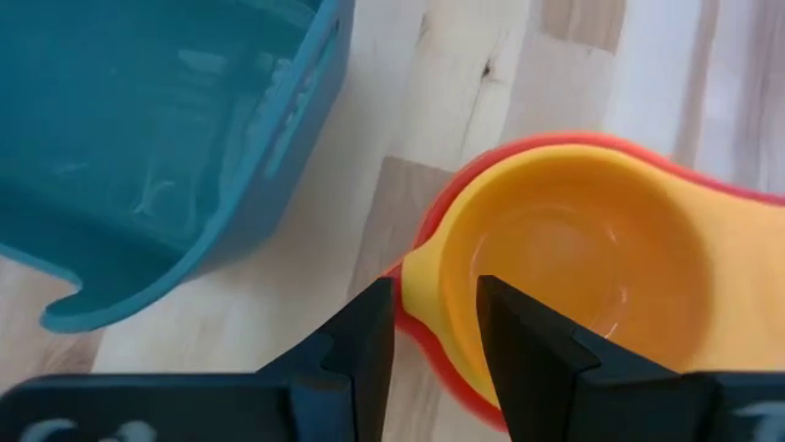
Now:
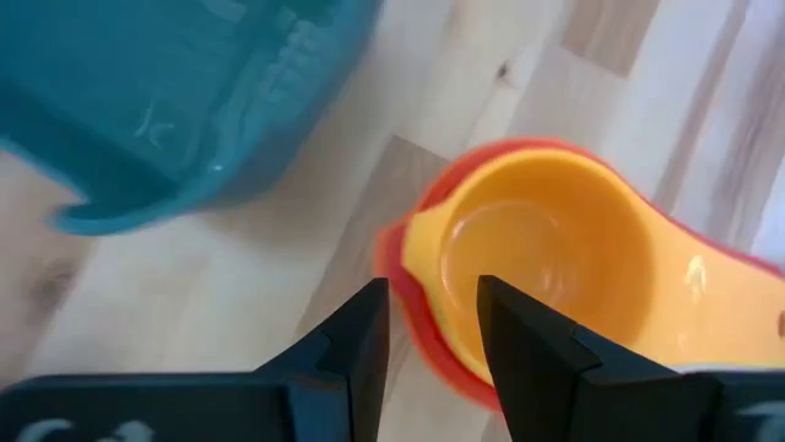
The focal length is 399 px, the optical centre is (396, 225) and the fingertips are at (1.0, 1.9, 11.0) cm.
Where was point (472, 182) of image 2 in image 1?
[472, 196]
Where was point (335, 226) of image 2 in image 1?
[346, 264]
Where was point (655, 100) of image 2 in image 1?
[650, 68]
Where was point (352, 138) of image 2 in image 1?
[346, 167]
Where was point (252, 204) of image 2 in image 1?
[256, 254]
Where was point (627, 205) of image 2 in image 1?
[649, 184]
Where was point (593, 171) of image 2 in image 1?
[603, 158]
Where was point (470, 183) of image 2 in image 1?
[469, 198]
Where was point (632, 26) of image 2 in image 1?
[610, 0]
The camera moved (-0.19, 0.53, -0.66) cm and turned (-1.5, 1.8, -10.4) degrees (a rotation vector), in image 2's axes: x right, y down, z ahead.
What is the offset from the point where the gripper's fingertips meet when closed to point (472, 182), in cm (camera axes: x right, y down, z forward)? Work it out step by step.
Match in image 1: (472, 196)
Lens distortion: small
Corrected for the turn = (472, 196) rotated by (1.5, -1.8, 10.4) degrees = (464, 199)
Parallax in y = 199 - 182 = 17 px
Pixels from centre = 199 - 225 = -26 px
Depth = (focal length · move down - pixels from centre · move ahead) / parallax = (399 · 0.53 - (-26) · (-0.66)) / 17 = (211.47 - 17.16) / 17 = 194.31 / 17 = 11.4 cm
Right of the camera = (x - centre x) · depth / focal length = (472 - 396) · 11.4 / 399 = 2.2 cm
Down from the camera = (y - centre y) · depth / focal length = (182 - 225) · 11.4 / 399 = -1.2 cm
From the fingertips = (right, down, depth) - fingertips = (2.2, -1.2, 11.4) - (1.0, 1.9, 11.0) = (1.2, -3.1, 0.4) cm
Between the fingers? no
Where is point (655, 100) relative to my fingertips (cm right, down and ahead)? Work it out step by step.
Match in image 1: (650, 68)
Lens distortion: small
Corrected for the turn = (650, 68) rotated by (1.5, -1.8, 10.4) degrees = (660, 106)
Parallax in y = 106 - 100 = 6 px, too small to triangulate
Depth ≈ 19.8 cm
Right of the camera ≈ 13.1 cm
Down from the camera ≈ -6.3 cm
From the fingertips = (right, down, depth) - fingertips = (13.1, -6.3, 19.8) - (1.0, 1.9, 11.0) = (12.1, -8.2, 8.8) cm
Between the fingers? no
